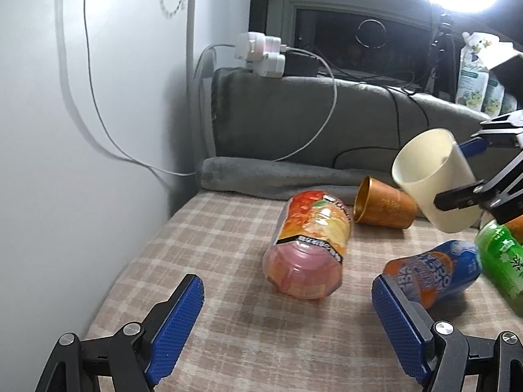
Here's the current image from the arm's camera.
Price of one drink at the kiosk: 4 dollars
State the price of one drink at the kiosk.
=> 4 dollars
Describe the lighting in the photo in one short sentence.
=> A bright lamp at the top right is overexposed, while the rest of the scene is evenly lit.
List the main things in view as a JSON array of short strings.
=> ["pink container with an orange label", "copper-coloured cup", "cream cup", "blue and orange can", "green can", "checked cloth", "white cable", "white plugs", "grey padded backing", "black and blue gripper fingers", "lamp", "white bottles or packs"]
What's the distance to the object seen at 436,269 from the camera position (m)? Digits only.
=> 0.210
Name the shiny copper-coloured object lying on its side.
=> a metal cup
